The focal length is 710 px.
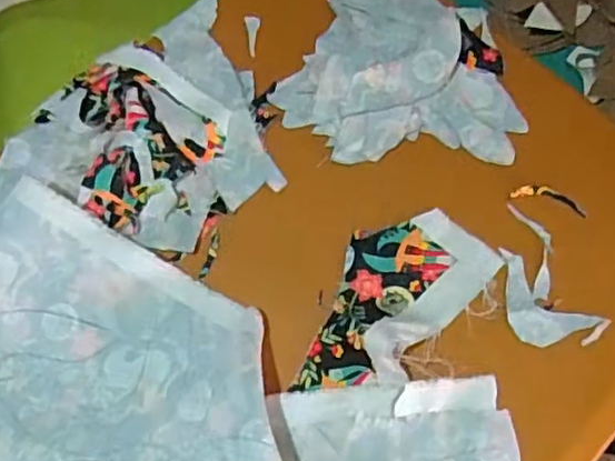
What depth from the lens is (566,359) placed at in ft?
1.560

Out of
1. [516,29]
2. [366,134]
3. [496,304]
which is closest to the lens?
[496,304]

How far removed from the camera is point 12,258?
52.3cm

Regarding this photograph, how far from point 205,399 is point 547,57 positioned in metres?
0.481

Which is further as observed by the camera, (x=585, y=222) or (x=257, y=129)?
(x=257, y=129)

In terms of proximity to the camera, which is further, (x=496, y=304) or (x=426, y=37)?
(x=426, y=37)

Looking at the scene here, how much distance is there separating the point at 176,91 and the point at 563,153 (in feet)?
1.021

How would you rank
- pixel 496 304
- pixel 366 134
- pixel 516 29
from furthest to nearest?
pixel 516 29 > pixel 366 134 > pixel 496 304

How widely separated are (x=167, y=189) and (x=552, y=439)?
336 millimetres

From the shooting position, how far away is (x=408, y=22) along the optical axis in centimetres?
58.9

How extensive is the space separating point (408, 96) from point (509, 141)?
0.088m

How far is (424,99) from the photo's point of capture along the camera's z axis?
0.565m

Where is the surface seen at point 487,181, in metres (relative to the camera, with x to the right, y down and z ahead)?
(0.140, -0.038, 0.542)

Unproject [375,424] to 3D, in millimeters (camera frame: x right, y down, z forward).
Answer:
(46, 130, 469)

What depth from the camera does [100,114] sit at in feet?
1.931

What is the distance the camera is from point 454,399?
1.537 feet

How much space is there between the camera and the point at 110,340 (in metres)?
0.515

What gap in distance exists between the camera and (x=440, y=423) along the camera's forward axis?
0.467m

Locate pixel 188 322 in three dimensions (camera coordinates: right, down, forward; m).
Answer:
(-0.086, 0.067, 0.519)

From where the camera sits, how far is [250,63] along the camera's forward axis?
1.992 ft

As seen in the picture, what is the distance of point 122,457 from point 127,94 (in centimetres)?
28.2
